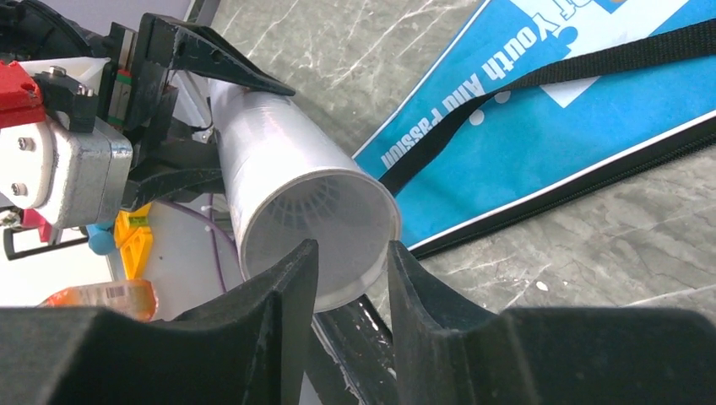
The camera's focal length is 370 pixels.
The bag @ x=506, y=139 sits 26.2 centimeters from the camera.
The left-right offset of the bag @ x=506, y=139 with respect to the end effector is 10.7 centimeters right.
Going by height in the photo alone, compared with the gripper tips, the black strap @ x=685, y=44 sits higher.
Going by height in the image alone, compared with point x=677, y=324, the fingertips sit higher.
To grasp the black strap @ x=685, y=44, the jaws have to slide right.
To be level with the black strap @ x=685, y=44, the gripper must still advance 11.4 centimeters.
